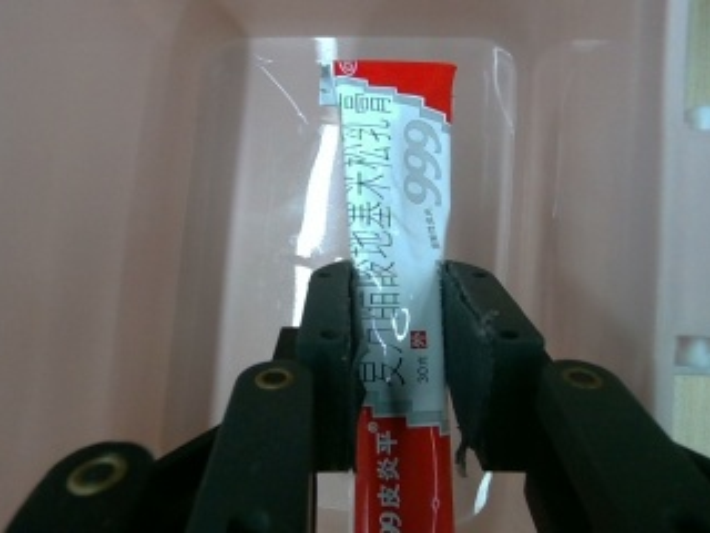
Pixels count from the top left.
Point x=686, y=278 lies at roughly 7.1 cm from the camera.
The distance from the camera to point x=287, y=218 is 21.4 cm.
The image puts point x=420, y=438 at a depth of 9.4 cm.
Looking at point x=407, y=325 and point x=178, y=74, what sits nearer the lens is point x=407, y=325.
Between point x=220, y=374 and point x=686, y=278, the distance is 18.3 cm.
